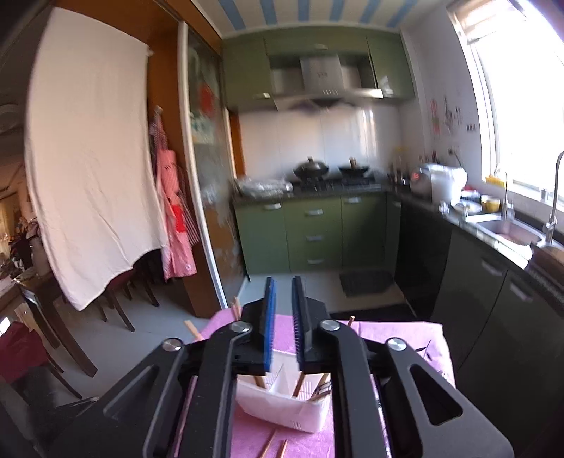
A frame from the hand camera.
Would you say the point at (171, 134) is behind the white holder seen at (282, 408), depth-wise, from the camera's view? yes
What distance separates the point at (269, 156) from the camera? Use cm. approx. 211.0 centimetres
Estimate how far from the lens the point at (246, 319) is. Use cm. approx. 9.0 centimetres
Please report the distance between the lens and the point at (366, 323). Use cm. approx. 46.1 centimetres
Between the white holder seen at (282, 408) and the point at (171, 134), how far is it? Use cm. approx. 136.8 centimetres
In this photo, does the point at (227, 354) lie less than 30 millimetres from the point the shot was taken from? no
